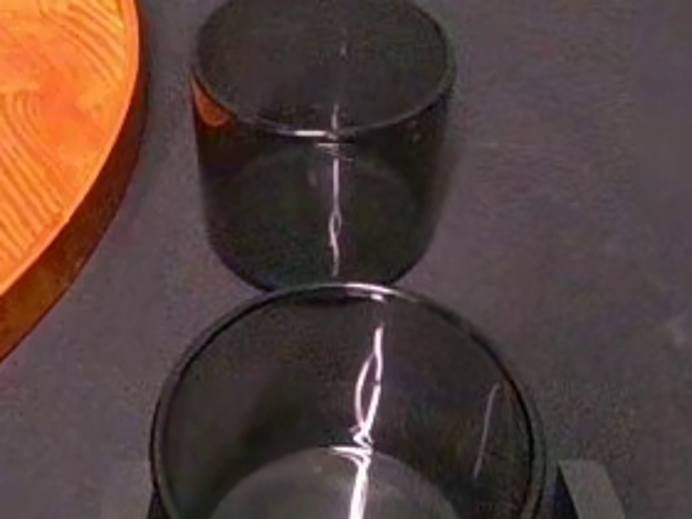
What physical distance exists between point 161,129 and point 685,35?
0.186 metres

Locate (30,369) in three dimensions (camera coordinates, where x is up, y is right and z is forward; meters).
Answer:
(-0.027, -0.077, 0.239)

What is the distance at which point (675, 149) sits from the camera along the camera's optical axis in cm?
29.9

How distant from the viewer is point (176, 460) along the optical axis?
7.10 inches

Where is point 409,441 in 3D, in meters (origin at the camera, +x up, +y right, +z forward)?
(-0.037, 0.013, 0.203)

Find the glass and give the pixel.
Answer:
(344, 418)

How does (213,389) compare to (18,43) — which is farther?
(18,43)

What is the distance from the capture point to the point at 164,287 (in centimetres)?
25.7

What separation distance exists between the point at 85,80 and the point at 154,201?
2.29 inches

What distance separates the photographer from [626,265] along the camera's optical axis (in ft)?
0.874

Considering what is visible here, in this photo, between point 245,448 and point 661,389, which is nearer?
point 245,448

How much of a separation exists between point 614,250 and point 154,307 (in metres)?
0.125

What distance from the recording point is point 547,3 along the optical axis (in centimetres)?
35.2

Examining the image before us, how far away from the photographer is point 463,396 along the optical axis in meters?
0.191

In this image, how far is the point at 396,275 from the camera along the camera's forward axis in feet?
0.851

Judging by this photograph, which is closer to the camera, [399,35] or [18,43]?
[399,35]

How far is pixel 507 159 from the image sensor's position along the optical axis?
295 mm

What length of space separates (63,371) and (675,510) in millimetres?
145
